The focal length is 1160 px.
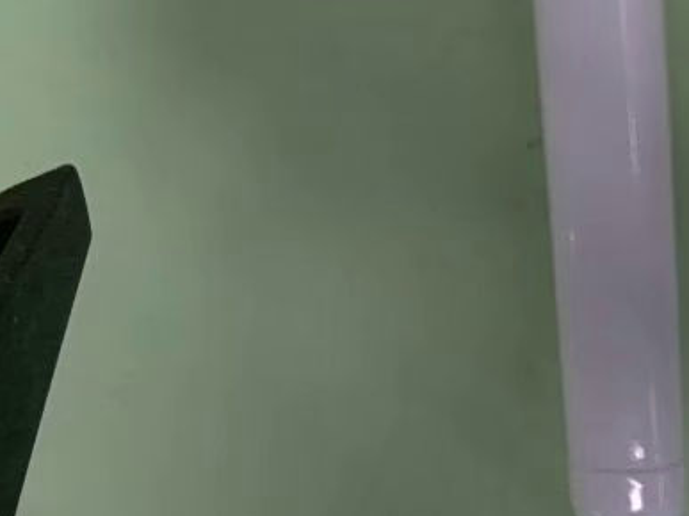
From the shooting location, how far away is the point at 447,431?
0.168m

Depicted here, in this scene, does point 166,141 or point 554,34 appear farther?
point 166,141

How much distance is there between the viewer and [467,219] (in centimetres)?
16.0

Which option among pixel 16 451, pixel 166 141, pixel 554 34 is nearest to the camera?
pixel 16 451

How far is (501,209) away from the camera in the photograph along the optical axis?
0.159 meters

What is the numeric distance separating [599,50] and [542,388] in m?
0.050

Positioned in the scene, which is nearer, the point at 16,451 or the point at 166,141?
the point at 16,451

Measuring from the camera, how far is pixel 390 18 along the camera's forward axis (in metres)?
0.156

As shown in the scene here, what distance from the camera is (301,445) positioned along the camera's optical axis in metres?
0.173

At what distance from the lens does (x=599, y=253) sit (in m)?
0.147

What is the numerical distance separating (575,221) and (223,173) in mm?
51

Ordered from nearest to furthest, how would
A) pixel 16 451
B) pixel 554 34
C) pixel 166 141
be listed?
pixel 16 451
pixel 554 34
pixel 166 141

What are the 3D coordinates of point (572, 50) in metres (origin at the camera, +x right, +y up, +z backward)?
(0.028, 0.025, -0.140)

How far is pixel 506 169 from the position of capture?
0.516 ft

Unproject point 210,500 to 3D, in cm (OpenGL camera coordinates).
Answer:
(-2.0, -3.7, -17.9)

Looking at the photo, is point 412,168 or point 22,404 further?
point 412,168

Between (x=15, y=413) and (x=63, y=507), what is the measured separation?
0.287 feet

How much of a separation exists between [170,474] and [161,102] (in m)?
0.057

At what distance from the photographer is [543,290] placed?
16.0 cm

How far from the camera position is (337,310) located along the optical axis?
0.167m

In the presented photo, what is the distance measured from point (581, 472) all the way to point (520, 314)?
0.077ft

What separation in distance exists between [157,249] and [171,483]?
0.120 ft

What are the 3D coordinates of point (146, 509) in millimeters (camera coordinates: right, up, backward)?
(-30, -39, -181)
